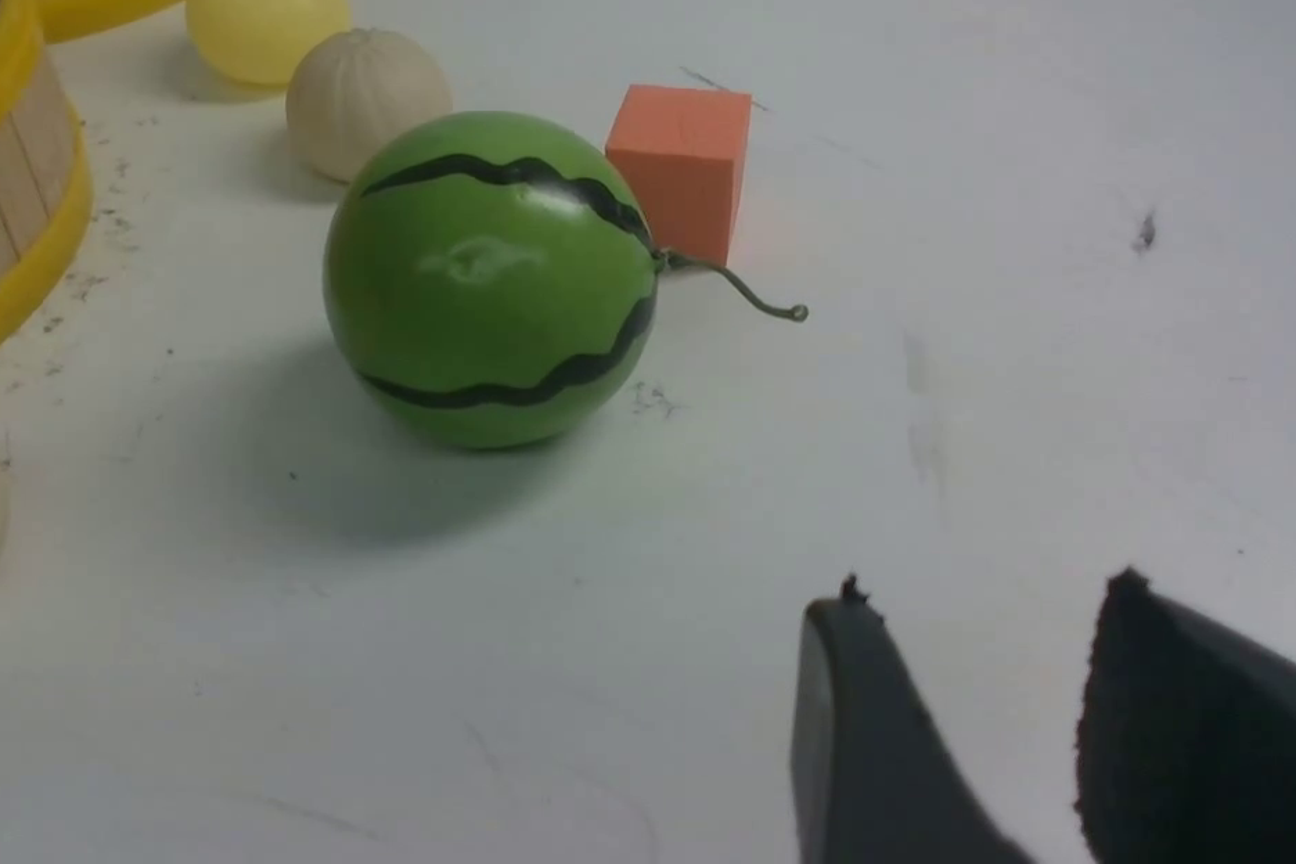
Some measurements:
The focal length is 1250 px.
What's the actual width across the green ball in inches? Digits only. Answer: 2.7
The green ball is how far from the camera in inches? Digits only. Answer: 9.7
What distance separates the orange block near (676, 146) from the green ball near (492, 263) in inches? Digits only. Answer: 3.6
